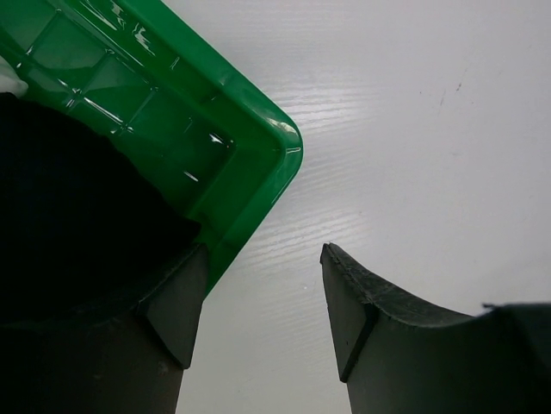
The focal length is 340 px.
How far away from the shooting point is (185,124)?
185 mm

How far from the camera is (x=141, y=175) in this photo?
0.590ft

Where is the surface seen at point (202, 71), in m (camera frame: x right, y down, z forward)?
(-0.030, -0.056, 0.135)

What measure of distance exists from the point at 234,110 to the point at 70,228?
9.1 cm

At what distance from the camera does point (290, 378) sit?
0.856 ft

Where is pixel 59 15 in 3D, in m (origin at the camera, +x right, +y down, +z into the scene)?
(-0.102, -0.092, 0.156)

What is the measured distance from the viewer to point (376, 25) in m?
0.218

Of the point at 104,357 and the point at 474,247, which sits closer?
the point at 104,357

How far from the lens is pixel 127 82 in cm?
17.2

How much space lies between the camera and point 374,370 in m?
0.074

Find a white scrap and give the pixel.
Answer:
[9, 82]

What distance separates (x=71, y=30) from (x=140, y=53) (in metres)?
0.037

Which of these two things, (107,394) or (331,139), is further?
(331,139)

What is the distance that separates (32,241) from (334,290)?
0.131m

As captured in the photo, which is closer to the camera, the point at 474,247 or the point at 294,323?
the point at 294,323

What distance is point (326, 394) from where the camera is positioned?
27.9cm

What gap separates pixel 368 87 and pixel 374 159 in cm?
5.0

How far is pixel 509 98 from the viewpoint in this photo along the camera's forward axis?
275 millimetres

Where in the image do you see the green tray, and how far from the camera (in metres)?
(259,129), 0.152 metres
